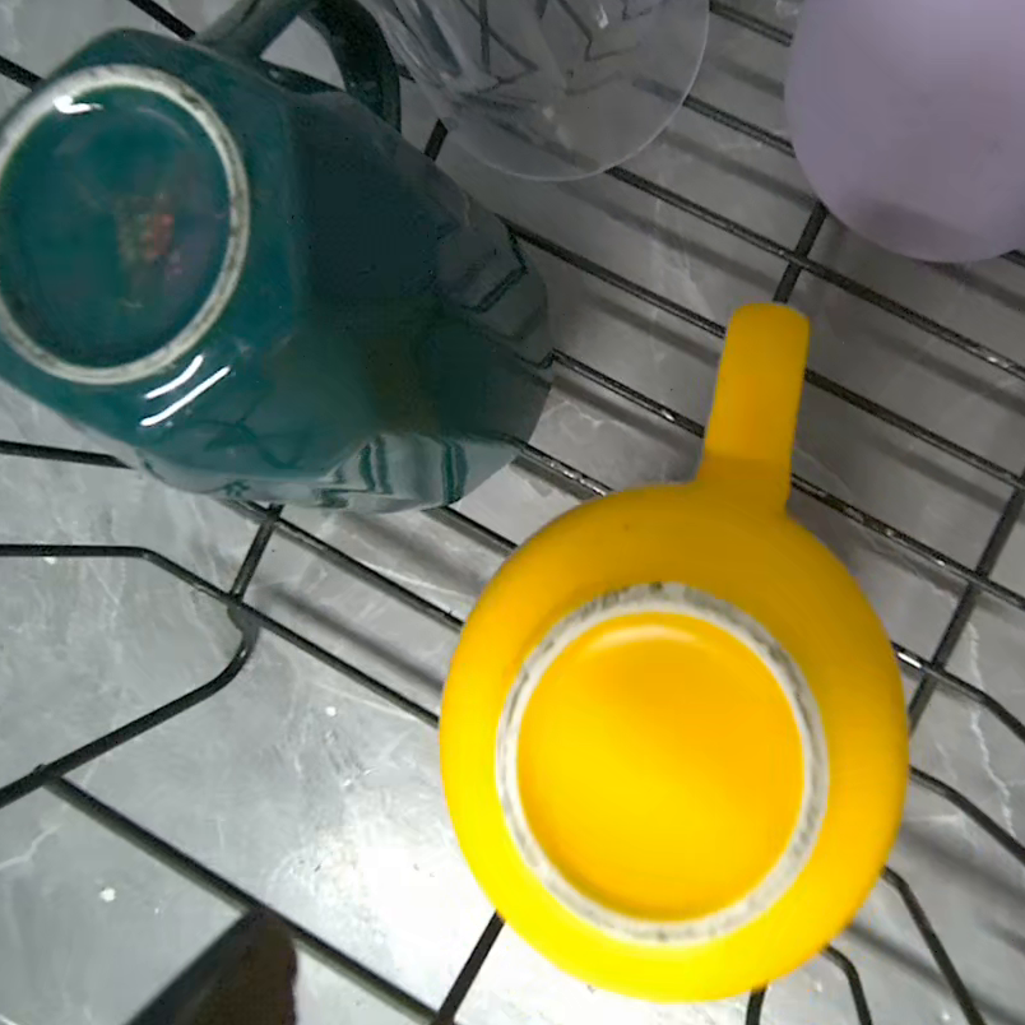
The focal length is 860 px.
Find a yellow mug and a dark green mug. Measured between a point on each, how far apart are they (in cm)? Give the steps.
Yellow mug: at (675, 720), depth ≈ 13.3 cm
Dark green mug: at (250, 290), depth ≈ 12.7 cm
Offset in the image plane ≈ 8.8 cm
Depth offset = 13.3 - 12.7 = 0.6 cm
Distance = √(offset in the image plane² + depth offset²) = √(8.8² + 0.6²) = 8.8 cm
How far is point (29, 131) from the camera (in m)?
0.130
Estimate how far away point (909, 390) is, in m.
0.246
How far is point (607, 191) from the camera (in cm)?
25.9
